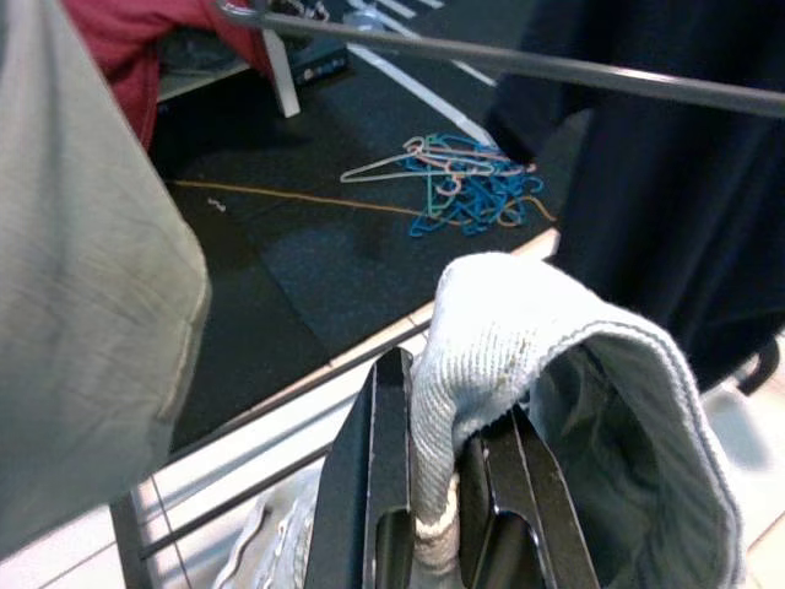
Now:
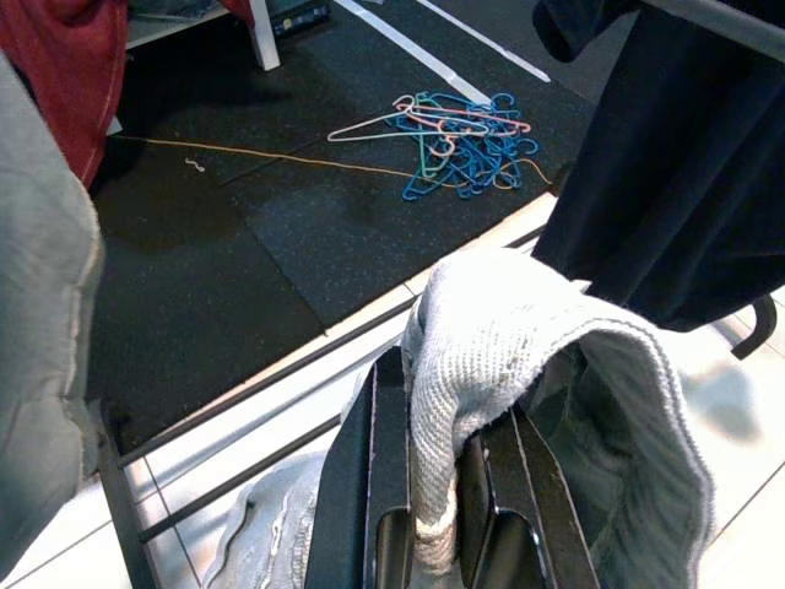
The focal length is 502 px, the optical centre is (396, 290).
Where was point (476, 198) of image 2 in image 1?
[480, 234]
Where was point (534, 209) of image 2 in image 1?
[537, 245]
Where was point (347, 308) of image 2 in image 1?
[352, 339]
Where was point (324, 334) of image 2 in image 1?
[329, 364]
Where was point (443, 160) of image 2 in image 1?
[449, 198]
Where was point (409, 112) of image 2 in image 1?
[418, 153]
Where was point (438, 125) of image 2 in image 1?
[446, 166]
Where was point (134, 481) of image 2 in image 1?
[141, 502]
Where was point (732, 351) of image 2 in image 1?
[739, 387]
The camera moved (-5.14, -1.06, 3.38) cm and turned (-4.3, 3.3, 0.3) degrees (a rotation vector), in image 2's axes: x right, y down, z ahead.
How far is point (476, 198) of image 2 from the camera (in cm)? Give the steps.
In image 1: (480, 234)
Lens distortion: small
With the camera's turn undone = (480, 234) rotated by (4.3, -3.3, -0.3) degrees = (451, 196)
Parallax in x = 451 − 476 = -25 px
Pixels from centre = 451 − 396 = 55 px
Depth = (focal length × move right − pixels from centre × move ahead) / parallax = (502 × (-5.14) − 55 × 3.38) / (-25) = (-2580.28 − 185.9) / (-25) = -2766.18 / (-25) = 110.6 cm
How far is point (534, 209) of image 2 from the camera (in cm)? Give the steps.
In image 1: (537, 245)
Lens distortion: small
With the camera's turn undone = (537, 245) rotated by (4.3, -3.3, -0.3) degrees = (507, 207)
Parallax in x = 507 − 534 = -27 px
Pixels from centre = 507 − 396 = 111 px
Depth = (focal length × move right − pixels from centre × move ahead) / parallax = (502 × (-5.14) − 111 × 3.38) / (-27) = (-2580.28 − 375.18) / (-27) = -2955.46 / (-27) = 109.5 cm
